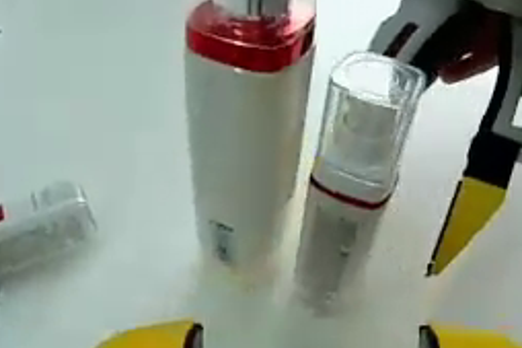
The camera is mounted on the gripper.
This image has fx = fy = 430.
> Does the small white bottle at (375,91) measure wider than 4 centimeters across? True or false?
False
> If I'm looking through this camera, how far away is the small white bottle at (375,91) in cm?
12.6 centimeters
